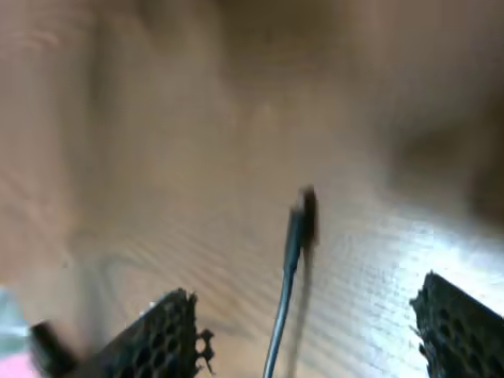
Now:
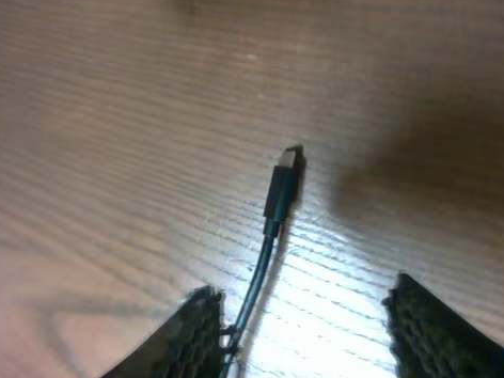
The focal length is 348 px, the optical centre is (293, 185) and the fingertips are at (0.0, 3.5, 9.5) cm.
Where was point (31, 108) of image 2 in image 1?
[141, 164]
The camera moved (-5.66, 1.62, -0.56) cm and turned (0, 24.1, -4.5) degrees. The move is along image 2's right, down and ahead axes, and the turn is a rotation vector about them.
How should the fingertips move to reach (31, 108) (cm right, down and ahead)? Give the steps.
Same point in image 1: (141, 164)
Lens distortion: small
Corrected for the turn = (141, 164) rotated by (0, -24.1, 4.5) degrees = (-86, 133)
Disparity in x = -86 - 31 = -117 px
Pixels from centre = -86 - 293 = -379 px
Depth = (focal length × move right - pixels from centre × move ahead) / disparity = (348 × (-5.66) - (-379) × (-0.56)) / (-117) = (-1969.68 - 212.24) / (-117) = -2181.92 / (-117) = 18.6 cm
Right of the camera ≈ -14.2 cm
Down from the camera ≈ -4.2 cm
Offset = (right, down, depth) - fingertips = (-14.2, -4.2, 18.6) - (0.0, 3.5, 9.5) = (-14.2, -7.7, 9.1) cm
If I closed now, would that point be between the fingertips? no
